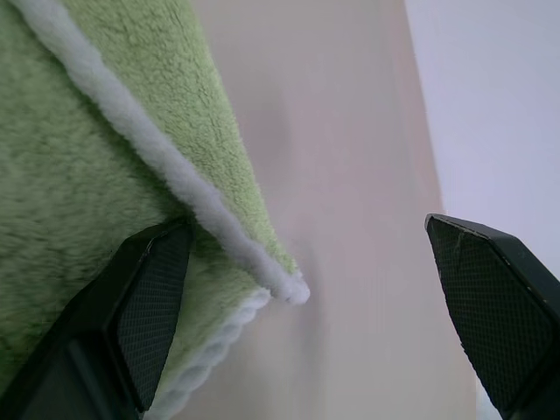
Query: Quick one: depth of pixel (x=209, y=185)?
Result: ~9.0cm
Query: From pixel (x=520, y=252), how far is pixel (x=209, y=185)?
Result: ~7.1cm
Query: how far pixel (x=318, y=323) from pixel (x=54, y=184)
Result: ~12.4cm
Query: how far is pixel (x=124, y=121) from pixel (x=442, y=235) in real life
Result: ~8.2cm
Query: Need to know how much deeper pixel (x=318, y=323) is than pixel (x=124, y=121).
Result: ~8.5cm
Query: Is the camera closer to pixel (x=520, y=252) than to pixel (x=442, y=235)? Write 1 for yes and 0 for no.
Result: 1
